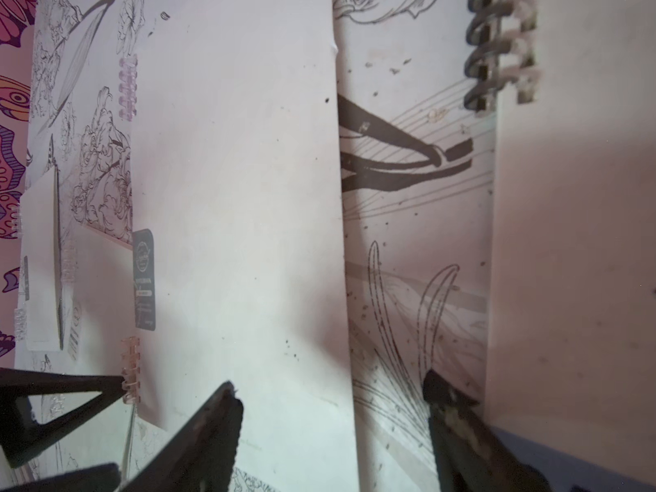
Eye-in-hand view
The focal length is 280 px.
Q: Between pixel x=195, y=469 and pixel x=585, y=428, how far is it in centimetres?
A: approx 10.4 centimetres
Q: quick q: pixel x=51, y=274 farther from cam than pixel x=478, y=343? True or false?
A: true
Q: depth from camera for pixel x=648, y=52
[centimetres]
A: Roughly 6.9 centimetres.
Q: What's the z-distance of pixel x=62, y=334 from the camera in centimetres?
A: I'd estimate 33.4 centimetres.
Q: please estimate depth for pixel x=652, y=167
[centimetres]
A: Roughly 6.9 centimetres from the viewpoint.
